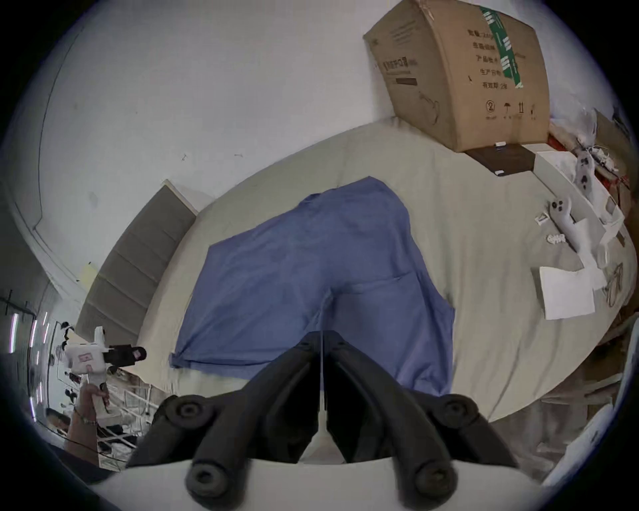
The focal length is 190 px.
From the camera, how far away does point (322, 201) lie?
485mm

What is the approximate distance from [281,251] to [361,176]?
318mm

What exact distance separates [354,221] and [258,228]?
0.320m

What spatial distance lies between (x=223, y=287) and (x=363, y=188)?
0.461 metres

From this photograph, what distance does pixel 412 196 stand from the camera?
384 millimetres

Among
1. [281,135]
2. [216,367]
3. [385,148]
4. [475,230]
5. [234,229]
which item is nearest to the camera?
[475,230]

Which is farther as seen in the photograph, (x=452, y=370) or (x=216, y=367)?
(x=216, y=367)

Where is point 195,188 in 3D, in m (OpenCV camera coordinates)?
(-0.896, -0.488, 1.118)

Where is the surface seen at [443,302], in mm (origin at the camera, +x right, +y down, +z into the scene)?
(180, 68, 231)

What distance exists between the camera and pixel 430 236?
306 mm

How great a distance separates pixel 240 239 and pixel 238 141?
728mm

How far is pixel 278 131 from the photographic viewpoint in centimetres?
89.5

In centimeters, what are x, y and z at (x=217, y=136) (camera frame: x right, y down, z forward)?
(-60.1, -70.4, 87.0)

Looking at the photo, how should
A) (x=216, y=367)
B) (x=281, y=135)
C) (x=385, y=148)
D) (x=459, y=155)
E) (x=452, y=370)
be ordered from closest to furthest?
1. (x=452, y=370)
2. (x=216, y=367)
3. (x=459, y=155)
4. (x=385, y=148)
5. (x=281, y=135)

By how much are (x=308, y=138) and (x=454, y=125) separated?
78.1 centimetres

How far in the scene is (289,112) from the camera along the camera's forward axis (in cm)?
81.3

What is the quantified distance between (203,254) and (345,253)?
632mm

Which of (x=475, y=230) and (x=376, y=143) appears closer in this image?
(x=475, y=230)

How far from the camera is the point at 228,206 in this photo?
35.52 inches

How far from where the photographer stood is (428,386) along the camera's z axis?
0.174 m

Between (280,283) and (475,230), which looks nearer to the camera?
(475,230)

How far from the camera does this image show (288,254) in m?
0.428

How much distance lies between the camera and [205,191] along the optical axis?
115.0 centimetres
